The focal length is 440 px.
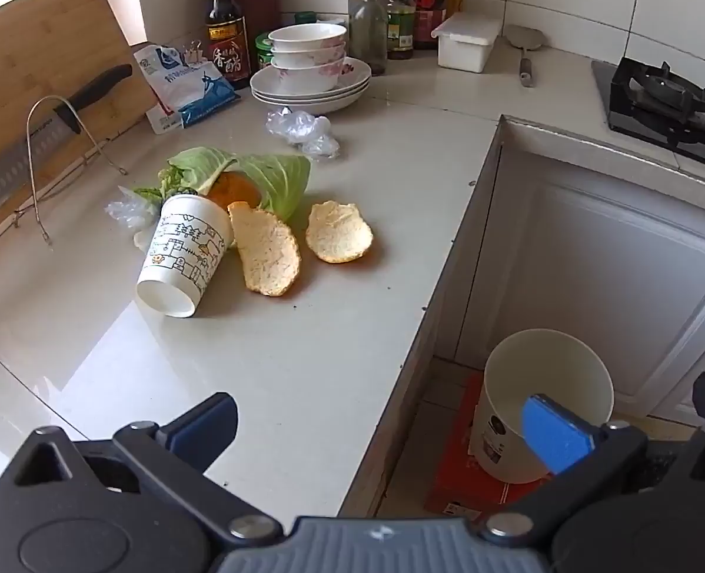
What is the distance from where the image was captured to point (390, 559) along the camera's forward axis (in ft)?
0.172

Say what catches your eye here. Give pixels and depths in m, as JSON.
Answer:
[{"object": "paper cup", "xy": [183, 257], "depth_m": 0.325}, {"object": "crinkled green cabbage leaf", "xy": [274, 177], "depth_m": 0.380}, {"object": "stacked bowls", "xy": [308, 52], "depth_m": 0.528}]

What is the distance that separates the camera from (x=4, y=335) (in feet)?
1.115

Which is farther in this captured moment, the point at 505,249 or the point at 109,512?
the point at 505,249

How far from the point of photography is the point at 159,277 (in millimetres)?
311

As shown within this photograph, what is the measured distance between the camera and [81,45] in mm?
441

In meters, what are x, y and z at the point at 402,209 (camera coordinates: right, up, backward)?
(0.050, 0.078, -0.439)

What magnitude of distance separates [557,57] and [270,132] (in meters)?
0.765

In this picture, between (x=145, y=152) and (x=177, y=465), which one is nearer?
(x=177, y=465)

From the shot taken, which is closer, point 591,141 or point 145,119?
point 591,141

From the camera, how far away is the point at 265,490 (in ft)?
0.820

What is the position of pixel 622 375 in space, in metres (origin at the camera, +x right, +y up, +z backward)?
(0.669, -0.221, -0.928)

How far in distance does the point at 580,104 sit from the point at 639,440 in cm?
76.2

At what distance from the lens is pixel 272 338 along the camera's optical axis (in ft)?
1.092

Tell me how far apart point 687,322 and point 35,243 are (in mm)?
1148

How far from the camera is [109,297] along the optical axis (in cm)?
36.9

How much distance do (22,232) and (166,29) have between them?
41.9 centimetres

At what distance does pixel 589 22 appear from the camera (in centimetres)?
83.3
